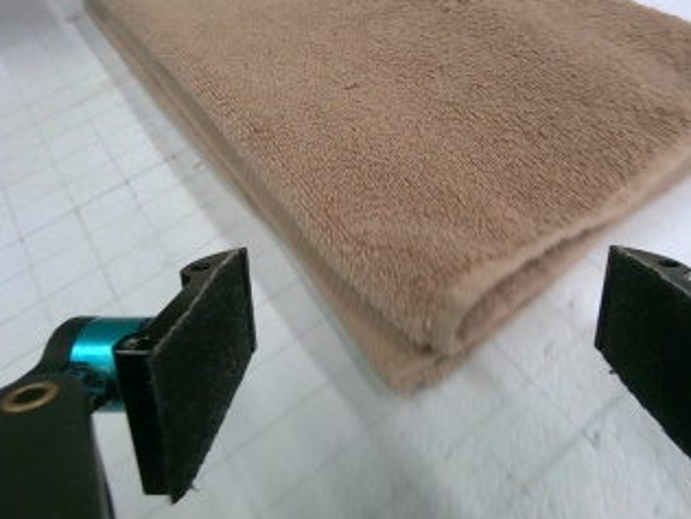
1. Give the depth of point x=661, y=353 relative to the camera. Give it in cm. No need to be exact.
~8 cm.
2. how far is it point x=661, y=353 to point x=3, y=75
Give it in cm. No need to be exact.
~35 cm.
3. quick q: point x=217, y=114 under 8 cm from the cam? (yes/no)
No.
4. Tell me the distance from the viewpoint to point x=3, y=75. Give it in cm. No need to be exact.
~29 cm.
5. Compute the depth of point x=591, y=73 in camera coordinates. Give it in cm. No need to be exact.
~19 cm.
6. What distance is there between point x=545, y=395 and point x=217, y=114 (cm)? No need to be exact.
~16 cm.
7. Which is nearer to the camera, would you say: point x=189, y=29 or point x=66, y=412?
Point x=66, y=412.
8. For this image, determine the depth of point x=545, y=395. Give it in cm. No need to be exact.
~14 cm.
